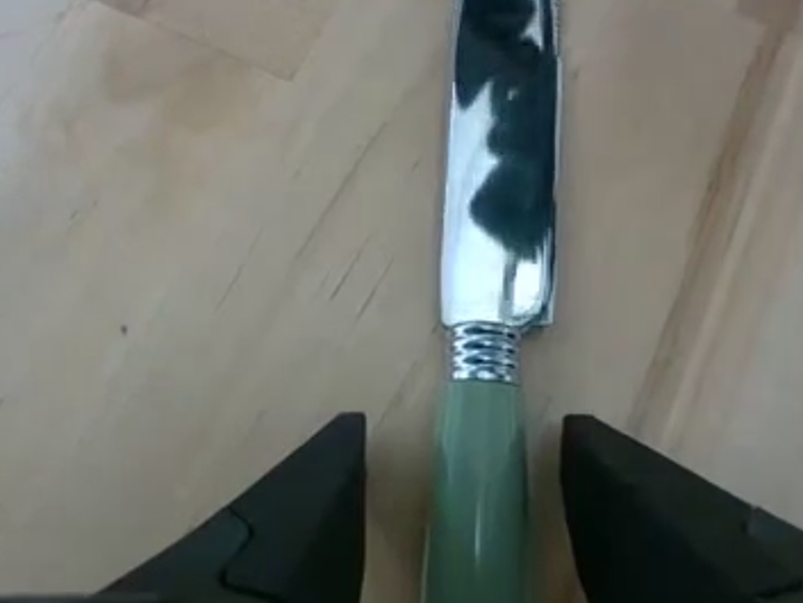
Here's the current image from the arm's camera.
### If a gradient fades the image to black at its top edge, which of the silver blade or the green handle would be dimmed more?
the silver blade

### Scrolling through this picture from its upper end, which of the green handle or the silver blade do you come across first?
the silver blade

